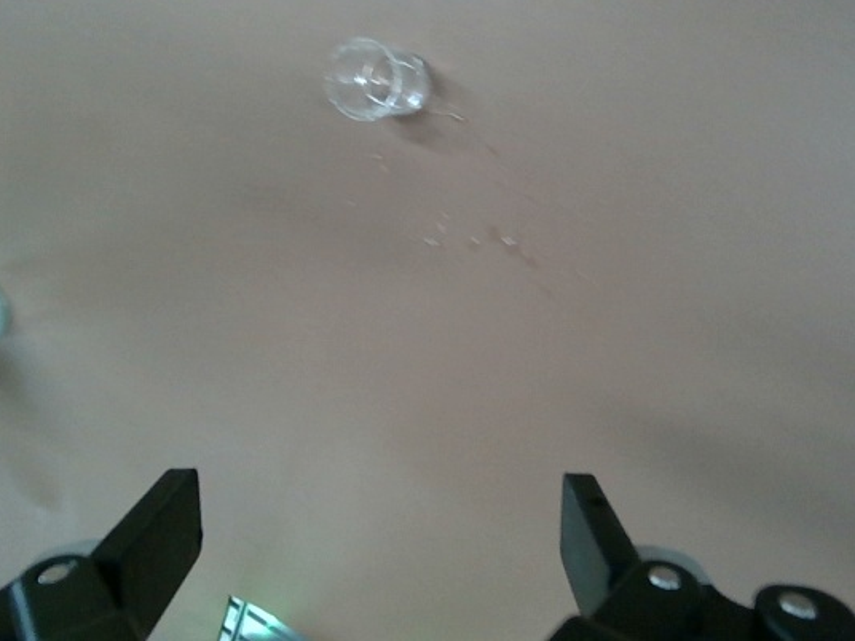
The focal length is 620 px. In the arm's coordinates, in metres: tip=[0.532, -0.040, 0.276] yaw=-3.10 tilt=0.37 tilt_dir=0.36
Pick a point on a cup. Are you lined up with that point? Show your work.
Cup: at (378, 82)
Spot straight below the gripper: (552, 256)
Error right in the image ≈ -0.123 m
Error up in the image ≈ 0.119 m
Image right, in the arm's axes = (cos(yaw), sin(yaw)) = (cos(-3.10), sin(-3.10)) = (-0.999, -0.042)
Image up, in the arm's axes = (-sin(yaw), cos(yaw)) = (0.042, -0.999)
Move = error right × image right + error up × image up = -0.123 × (-0.999, -0.042) + 0.119 × (0.042, -0.999) = (0.128, -0.114) m
Target = tip + move = (0.532, -0.040) + (0.128, -0.114) = (0.660, -0.154) m
Distance to move = √(0.128² + (-0.114)²) = 0.171 m
Lined up (within 0.02 m)? 0.171 ≥ 0.02, so no
